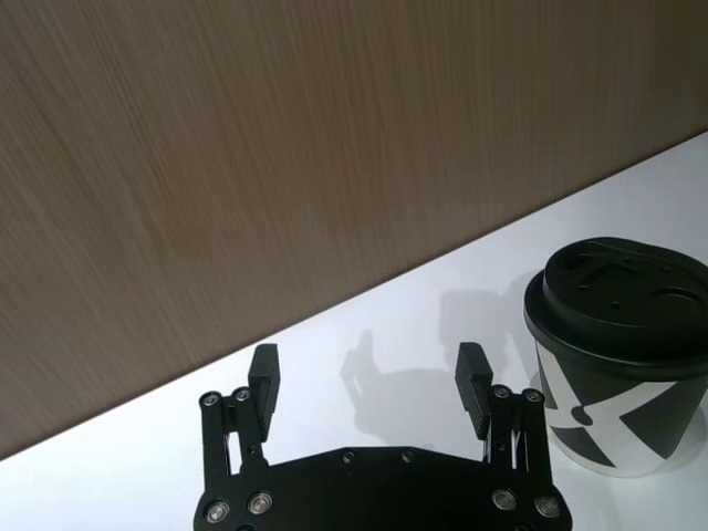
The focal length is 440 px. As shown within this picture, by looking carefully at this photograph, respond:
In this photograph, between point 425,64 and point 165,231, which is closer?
point 165,231

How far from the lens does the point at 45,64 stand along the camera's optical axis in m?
0.258

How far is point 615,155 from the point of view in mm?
544

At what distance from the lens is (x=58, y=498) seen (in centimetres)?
29.4

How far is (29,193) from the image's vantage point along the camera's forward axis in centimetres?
27.9

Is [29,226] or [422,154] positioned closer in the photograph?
[29,226]

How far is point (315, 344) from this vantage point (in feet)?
1.244

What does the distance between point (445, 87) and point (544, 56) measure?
124 mm

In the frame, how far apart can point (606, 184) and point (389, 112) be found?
1.047 feet

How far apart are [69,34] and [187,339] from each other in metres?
0.232

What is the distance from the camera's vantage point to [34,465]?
0.323 m

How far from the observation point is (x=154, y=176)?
1.016ft

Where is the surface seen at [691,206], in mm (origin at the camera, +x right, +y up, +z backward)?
(351, 64, -446)

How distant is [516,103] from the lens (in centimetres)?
43.5

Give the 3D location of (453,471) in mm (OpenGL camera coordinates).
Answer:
(27, -56, -119)

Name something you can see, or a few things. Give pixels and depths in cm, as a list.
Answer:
- cup (620, 355): 17.7 cm

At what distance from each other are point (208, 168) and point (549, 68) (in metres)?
0.351

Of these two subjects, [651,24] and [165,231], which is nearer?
[165,231]
